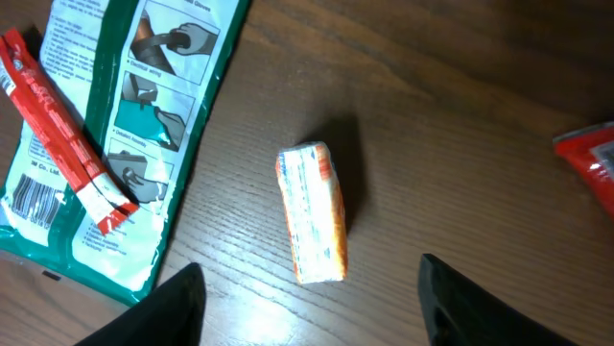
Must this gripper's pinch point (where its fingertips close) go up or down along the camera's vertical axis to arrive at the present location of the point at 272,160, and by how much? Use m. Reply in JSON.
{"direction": "up", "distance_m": 0.042}

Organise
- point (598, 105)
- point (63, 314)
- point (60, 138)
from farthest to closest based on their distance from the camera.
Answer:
point (63, 314)
point (60, 138)
point (598, 105)

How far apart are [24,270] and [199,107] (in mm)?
205

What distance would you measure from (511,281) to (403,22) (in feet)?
0.596

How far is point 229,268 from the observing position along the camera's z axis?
0.750 feet

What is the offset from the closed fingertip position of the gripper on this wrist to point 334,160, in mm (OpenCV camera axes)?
(21, -43, 115)

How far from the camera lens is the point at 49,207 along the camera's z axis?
228 millimetres

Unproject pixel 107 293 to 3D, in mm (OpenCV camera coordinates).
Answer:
(-148, 92, 233)

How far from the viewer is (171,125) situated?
0.207 metres

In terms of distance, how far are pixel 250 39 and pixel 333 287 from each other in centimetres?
18.0

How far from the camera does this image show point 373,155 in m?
0.206

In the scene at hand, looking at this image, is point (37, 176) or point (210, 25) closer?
point (210, 25)

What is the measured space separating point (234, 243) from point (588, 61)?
25.3 centimetres

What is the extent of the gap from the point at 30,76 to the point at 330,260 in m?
0.239

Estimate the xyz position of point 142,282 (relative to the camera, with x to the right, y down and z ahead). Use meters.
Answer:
(-0.119, 0.081, 0.228)

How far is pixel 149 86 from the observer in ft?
0.668

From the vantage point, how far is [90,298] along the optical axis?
247mm

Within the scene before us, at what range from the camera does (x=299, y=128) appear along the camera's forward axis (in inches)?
8.29

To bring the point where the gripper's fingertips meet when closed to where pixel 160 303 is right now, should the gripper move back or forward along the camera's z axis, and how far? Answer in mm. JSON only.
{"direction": "back", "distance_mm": 25}

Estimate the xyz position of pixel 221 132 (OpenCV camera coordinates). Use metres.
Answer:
(-0.058, -0.028, 0.218)

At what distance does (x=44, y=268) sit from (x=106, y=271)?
2.47 inches

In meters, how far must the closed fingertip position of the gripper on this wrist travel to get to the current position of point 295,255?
0.074

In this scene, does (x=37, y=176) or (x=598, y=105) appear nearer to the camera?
(x=598, y=105)

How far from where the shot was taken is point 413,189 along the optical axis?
0.673 ft

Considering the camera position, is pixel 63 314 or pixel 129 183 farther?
pixel 63 314

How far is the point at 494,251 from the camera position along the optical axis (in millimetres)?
203

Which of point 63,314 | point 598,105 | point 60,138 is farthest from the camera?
point 63,314
